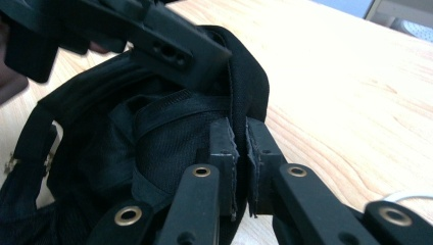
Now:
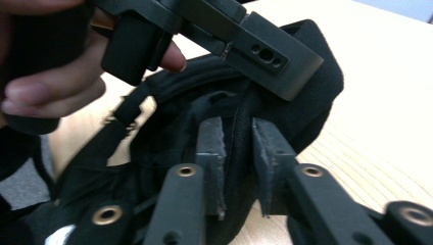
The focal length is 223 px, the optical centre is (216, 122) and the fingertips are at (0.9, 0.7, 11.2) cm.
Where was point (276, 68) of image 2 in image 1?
[180, 64]
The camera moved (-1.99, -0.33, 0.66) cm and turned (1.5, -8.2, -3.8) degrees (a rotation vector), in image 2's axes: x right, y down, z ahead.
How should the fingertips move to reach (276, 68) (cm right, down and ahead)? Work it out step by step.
Match in image 1: (180, 64)
Lens distortion: small
With the camera's turn undone = (180, 64) rotated by (-1.5, 8.2, 3.8) degrees = (216, 70)
Parallax in x = 216 - 276 = -60 px
Pixels from centre = 216 - 216 = 0 px
Depth = (focal length * move right - pixels from centre * move ahead) / parallax = (223 * (-1.99) - 0 * 0.66) / (-60) = (-443.77 - 0) / (-60) = -443.77 / (-60) = 7.4 cm
Right of the camera = (x - centre x) * depth / focal length = (276 - 216) * 7.4 / 223 = 2.0 cm
Down from the camera = (y - centre y) * depth / focal length = (68 - 122) * 7.4 / 223 = -1.8 cm
From the fingertips = (right, down, depth) - fingertips = (2.0, -1.8, 7.4) - (0.9, 0.7, 11.2) = (1.1, -2.5, -3.8) cm
If I closed now, would that point be between the fingertips? no
